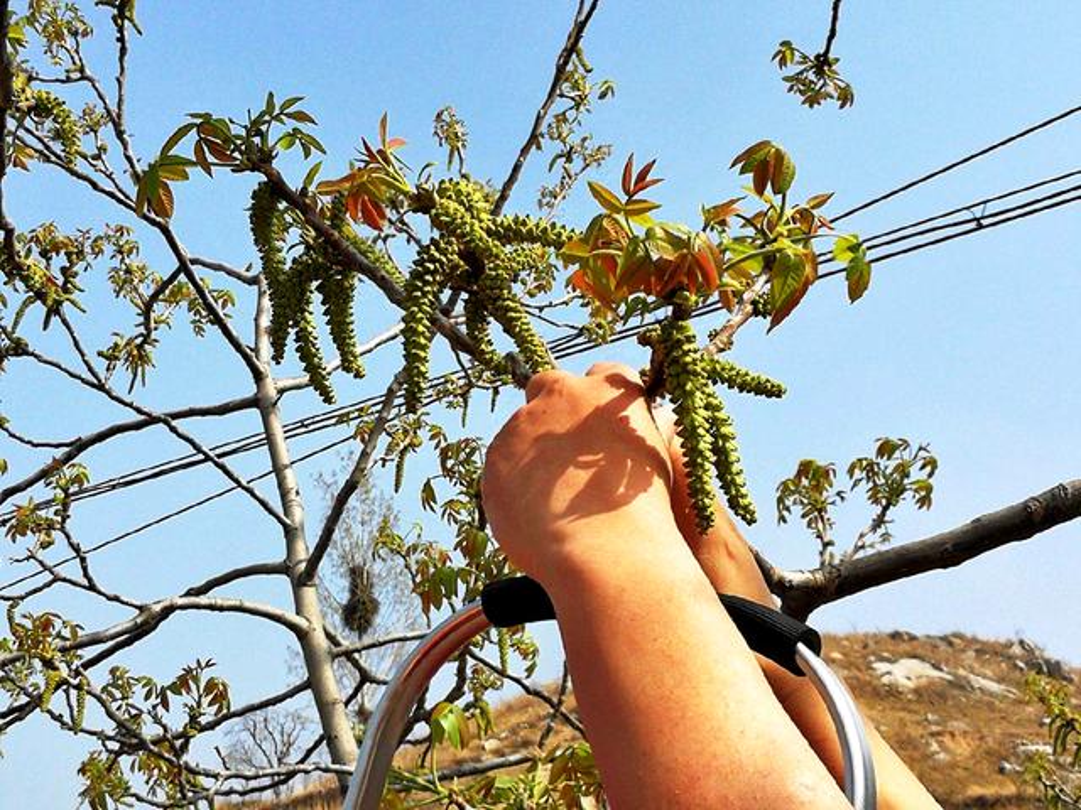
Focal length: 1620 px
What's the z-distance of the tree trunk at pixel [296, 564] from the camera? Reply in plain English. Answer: The range from the camera to the tree trunk at pixel [296, 564] is 3.71 m.
